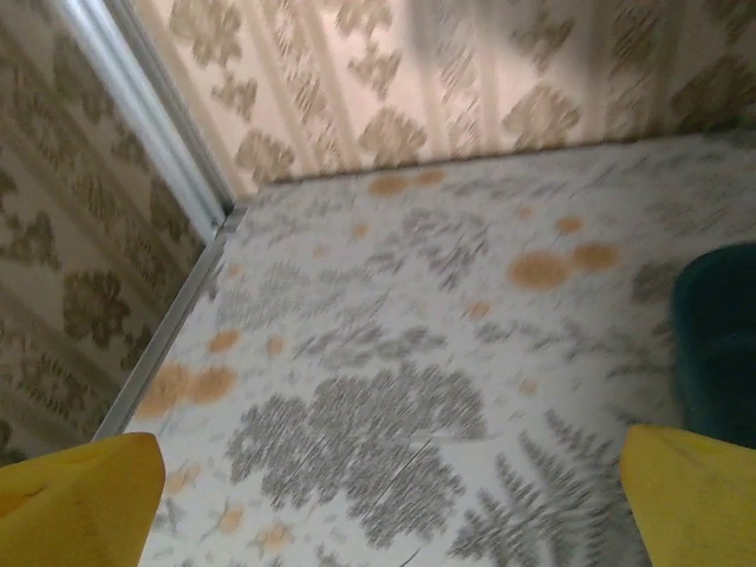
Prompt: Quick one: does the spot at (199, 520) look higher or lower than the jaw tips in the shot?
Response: lower

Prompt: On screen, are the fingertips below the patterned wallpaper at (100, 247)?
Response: yes

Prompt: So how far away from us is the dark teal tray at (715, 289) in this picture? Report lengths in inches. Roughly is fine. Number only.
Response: 9

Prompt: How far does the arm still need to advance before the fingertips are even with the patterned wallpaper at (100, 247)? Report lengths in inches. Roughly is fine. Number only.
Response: 12

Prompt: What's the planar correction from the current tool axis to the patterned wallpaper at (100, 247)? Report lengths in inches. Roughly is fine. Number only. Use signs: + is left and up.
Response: [10, -3]

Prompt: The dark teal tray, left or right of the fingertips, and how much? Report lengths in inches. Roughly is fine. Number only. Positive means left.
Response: -6

